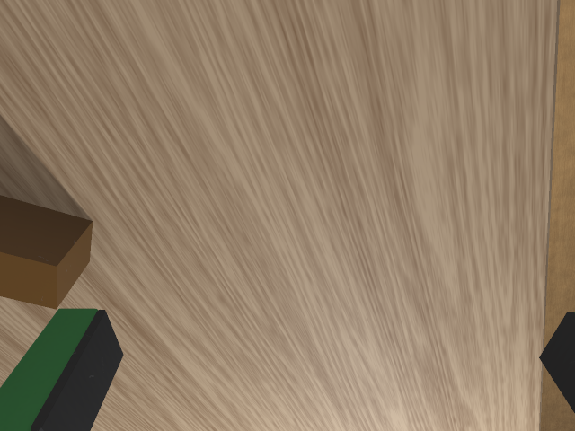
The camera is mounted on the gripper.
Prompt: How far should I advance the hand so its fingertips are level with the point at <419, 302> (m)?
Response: 0.079

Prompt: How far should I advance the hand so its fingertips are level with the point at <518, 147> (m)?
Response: 0.077

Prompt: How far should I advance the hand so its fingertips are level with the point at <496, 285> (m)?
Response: 0.078

